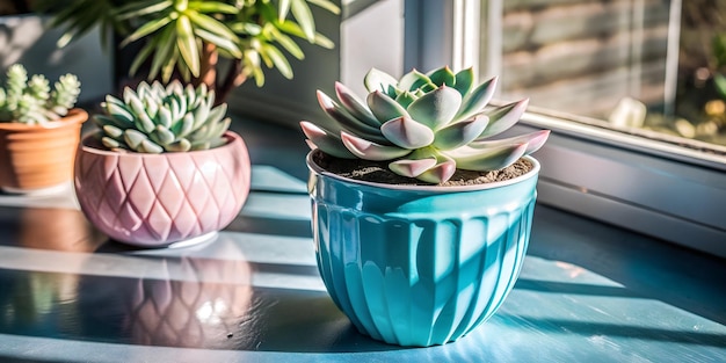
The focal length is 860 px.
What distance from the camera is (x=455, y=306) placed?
652 millimetres

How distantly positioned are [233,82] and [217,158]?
36 cm

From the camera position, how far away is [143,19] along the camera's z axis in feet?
4.29

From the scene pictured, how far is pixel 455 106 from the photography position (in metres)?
0.62

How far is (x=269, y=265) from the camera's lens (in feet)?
2.92

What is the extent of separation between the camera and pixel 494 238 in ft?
2.09

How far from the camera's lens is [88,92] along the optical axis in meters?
1.54

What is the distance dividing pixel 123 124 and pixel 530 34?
3.38 ft

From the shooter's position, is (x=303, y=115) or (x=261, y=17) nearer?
(x=261, y=17)

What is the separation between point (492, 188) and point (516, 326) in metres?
0.17

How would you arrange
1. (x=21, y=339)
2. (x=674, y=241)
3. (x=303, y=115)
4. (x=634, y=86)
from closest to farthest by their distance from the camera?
(x=21, y=339) < (x=674, y=241) < (x=303, y=115) < (x=634, y=86)

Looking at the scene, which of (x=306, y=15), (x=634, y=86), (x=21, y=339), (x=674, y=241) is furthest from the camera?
(x=634, y=86)

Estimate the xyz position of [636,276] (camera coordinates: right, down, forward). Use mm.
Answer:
(271, 94, 851)

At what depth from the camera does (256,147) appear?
4.44ft

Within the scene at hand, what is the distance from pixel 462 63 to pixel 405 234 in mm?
637

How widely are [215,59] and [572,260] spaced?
0.60 metres

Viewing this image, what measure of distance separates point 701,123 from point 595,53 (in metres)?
0.45

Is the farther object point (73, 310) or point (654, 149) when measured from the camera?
point (654, 149)

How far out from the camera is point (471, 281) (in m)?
0.64

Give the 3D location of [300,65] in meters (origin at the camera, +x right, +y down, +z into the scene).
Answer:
(-0.10, -0.19, 1.44)

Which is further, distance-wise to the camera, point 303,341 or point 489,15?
point 489,15

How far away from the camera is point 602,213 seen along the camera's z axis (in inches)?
39.9

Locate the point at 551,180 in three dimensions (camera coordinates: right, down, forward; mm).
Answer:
(237, -1, 1077)
